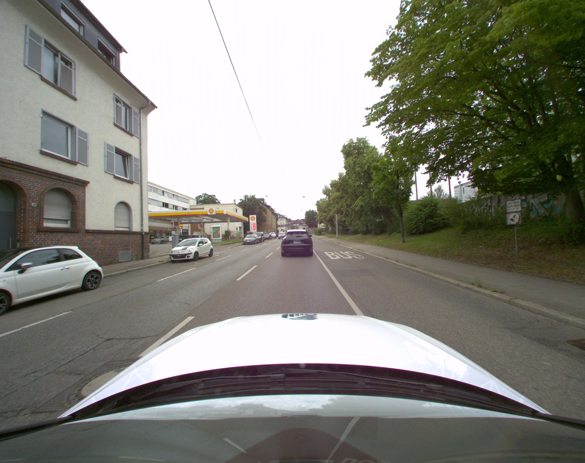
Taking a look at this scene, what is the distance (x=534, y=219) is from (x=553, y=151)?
23.8 ft

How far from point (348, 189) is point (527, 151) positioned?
23196 millimetres

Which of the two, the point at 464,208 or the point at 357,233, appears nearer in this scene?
the point at 464,208

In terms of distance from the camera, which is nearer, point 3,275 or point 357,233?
point 3,275

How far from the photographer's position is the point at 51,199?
950cm

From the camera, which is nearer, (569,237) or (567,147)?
(567,147)

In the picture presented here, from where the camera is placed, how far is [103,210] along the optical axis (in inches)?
467

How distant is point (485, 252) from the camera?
8763 mm

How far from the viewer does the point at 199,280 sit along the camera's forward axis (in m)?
7.41

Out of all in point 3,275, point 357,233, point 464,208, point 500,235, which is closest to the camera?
point 3,275

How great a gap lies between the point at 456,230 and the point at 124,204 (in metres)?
21.6

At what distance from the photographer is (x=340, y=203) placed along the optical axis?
30.4 meters

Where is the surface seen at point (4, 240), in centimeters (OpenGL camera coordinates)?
(-1076, -39, -807)

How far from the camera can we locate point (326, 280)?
685 centimetres

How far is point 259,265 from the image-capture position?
10179 millimetres

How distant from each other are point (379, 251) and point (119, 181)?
1630cm

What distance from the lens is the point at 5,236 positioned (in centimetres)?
810

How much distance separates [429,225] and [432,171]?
813 centimetres

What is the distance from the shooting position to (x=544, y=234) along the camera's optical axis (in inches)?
316

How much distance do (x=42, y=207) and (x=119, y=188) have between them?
14.1 ft

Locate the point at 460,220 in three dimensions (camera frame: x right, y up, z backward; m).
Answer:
(9.16, 0.52, -12.24)

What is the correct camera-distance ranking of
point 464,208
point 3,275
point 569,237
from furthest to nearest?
point 464,208, point 569,237, point 3,275

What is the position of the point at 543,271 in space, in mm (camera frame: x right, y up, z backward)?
(6646, -1106, -5889)
